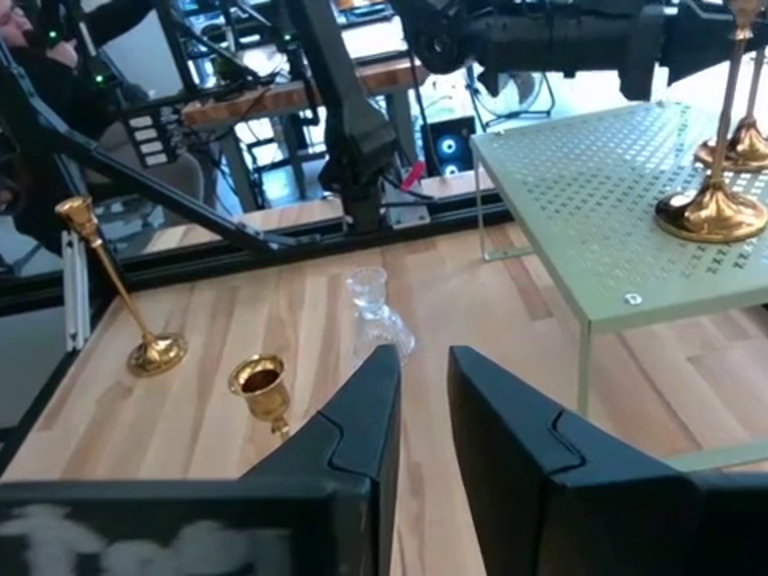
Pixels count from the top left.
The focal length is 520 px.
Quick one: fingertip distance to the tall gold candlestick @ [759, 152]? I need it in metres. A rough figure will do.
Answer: 0.41 metres.
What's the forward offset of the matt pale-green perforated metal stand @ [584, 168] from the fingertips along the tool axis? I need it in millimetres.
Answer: 354 millimetres.
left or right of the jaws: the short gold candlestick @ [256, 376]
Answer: Left.
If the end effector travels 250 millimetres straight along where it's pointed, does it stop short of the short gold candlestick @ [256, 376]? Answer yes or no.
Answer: No.
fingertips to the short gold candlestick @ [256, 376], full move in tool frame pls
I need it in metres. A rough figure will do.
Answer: Left: 0.08 metres, down: 0.10 metres, forward: 0.16 metres.
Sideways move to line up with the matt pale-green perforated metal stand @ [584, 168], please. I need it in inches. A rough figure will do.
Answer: Right: 6 inches.
